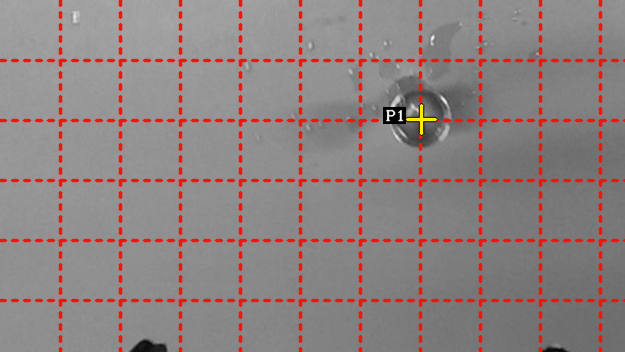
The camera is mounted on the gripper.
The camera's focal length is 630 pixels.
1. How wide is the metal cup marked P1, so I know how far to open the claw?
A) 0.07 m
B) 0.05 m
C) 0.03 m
B
